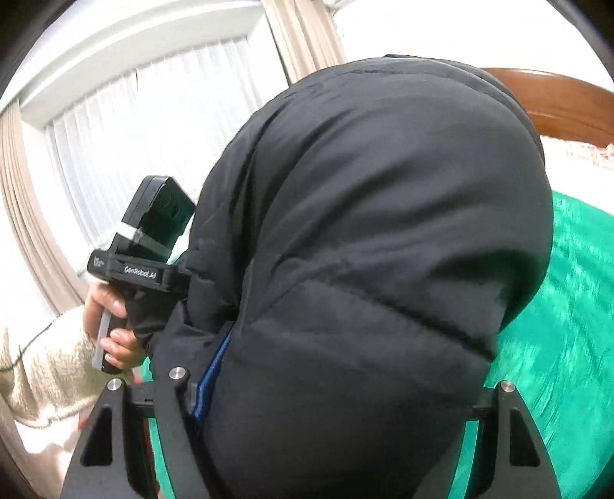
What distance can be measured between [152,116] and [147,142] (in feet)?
0.903

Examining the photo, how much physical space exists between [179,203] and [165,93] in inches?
97.94

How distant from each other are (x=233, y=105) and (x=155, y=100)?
0.873 metres

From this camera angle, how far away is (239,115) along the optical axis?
2.106m

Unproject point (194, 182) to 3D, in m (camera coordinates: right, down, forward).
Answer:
(-1.185, -0.834, 2.117)

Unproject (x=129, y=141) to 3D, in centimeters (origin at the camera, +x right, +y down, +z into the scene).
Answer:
(-178.4, -121.7, 158.6)

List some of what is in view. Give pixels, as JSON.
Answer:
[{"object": "pale blanket", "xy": [576, 150]}, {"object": "wooden headboard", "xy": [557, 100]}, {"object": "green cover", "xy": [568, 307]}]

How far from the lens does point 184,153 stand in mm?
1946

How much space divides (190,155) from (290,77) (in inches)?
48.94

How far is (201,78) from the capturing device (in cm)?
174.5

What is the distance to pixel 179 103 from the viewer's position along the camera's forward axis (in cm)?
171.2

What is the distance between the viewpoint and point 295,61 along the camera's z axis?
1.639m

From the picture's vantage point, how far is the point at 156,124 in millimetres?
1669

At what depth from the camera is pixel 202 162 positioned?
208.6 centimetres

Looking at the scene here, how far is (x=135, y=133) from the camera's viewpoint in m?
1.588
